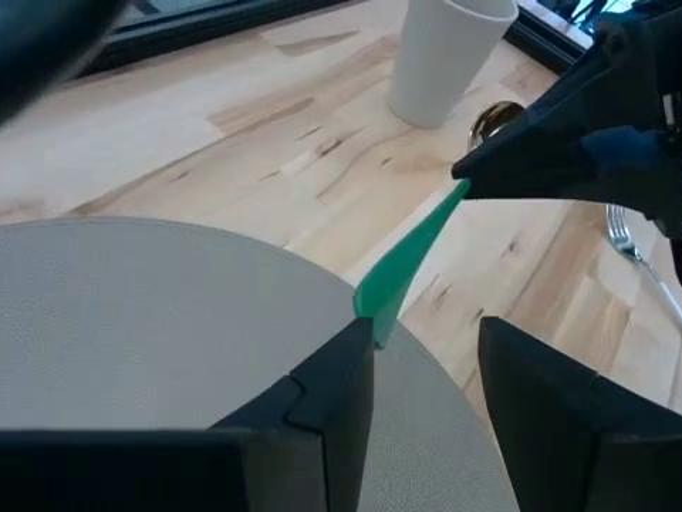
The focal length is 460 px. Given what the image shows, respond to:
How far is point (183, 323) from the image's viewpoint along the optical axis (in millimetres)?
244

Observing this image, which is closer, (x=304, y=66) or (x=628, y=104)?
(x=628, y=104)

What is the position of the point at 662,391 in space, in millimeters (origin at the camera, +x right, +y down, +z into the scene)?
(222, 94, 293)

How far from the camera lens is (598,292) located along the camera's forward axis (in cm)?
33.7

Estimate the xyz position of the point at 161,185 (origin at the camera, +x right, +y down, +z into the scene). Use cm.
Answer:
(-10.9, -4.3, 29.5)

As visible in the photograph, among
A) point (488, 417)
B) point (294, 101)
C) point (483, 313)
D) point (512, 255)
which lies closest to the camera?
point (488, 417)

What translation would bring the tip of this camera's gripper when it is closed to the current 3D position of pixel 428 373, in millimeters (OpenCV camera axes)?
(29, 47, 152)

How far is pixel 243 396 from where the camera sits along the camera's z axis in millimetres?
229

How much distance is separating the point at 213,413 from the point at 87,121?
0.687 feet

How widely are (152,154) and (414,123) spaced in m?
0.214

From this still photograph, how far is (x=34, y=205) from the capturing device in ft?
0.871

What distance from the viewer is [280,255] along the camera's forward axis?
284mm

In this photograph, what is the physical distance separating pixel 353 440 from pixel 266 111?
0.325 meters

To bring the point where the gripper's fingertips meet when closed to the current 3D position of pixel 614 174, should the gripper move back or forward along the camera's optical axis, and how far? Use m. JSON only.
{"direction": "forward", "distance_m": 0.045}

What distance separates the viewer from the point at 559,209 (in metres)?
0.386

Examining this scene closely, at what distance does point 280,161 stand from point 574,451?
29.8 cm

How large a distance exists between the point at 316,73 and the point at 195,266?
9.07 inches

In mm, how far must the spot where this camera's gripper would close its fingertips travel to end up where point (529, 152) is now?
95

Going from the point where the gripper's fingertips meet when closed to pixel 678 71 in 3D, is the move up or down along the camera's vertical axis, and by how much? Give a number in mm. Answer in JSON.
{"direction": "up", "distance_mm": 78}

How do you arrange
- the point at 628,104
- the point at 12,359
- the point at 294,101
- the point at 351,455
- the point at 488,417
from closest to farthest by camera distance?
the point at 351,455 → the point at 628,104 → the point at 12,359 → the point at 488,417 → the point at 294,101

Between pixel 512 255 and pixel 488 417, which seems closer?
pixel 488 417

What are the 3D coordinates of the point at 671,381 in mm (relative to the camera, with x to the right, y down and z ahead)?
(234, 89, 301)

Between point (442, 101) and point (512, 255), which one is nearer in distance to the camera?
point (512, 255)

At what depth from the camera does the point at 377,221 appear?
1.059 feet

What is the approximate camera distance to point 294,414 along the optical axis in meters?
0.062

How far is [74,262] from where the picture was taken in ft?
0.819

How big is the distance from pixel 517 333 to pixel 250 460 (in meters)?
0.070
